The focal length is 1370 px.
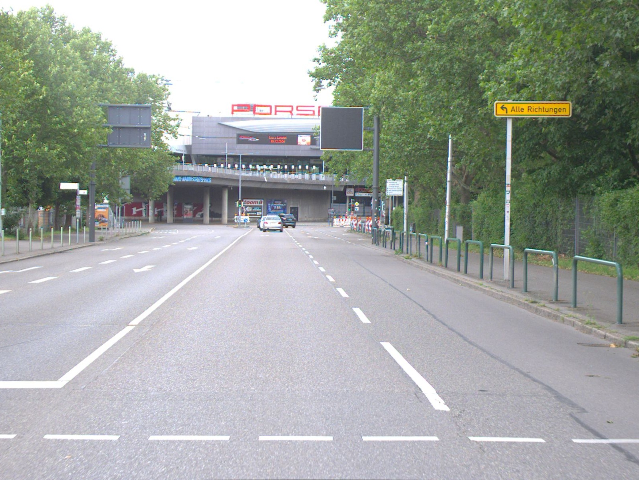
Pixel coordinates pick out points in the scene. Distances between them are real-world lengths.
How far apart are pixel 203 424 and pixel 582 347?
8323 millimetres

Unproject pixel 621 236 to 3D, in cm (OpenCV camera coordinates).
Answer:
(872, -10, 3960)

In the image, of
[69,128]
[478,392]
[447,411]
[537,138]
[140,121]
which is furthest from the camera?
[140,121]

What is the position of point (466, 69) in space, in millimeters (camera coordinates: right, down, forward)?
(4761, -5505, 44400)

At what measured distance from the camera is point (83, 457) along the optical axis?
28.3ft

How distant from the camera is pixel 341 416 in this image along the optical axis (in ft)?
34.5

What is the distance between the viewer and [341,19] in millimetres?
57557

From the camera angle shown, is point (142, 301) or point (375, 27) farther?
point (375, 27)

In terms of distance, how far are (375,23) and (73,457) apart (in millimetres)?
47217

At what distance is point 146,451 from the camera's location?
8.84 m

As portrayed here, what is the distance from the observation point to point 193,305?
22553 millimetres

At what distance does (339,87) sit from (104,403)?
216 feet

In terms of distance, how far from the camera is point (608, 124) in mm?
43452

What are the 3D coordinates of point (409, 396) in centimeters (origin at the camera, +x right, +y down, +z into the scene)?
(77, 132, 1166)

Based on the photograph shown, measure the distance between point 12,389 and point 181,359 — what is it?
9.18 feet

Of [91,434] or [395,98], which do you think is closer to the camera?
[91,434]

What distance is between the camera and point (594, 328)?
64.2ft

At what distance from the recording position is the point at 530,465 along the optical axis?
8560 millimetres

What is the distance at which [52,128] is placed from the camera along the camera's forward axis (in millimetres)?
75663

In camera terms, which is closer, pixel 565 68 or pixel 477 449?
pixel 477 449

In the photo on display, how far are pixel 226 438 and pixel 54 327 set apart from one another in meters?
9.28

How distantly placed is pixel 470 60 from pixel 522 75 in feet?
22.3

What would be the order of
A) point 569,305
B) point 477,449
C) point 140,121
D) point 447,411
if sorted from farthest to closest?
1. point 140,121
2. point 569,305
3. point 447,411
4. point 477,449
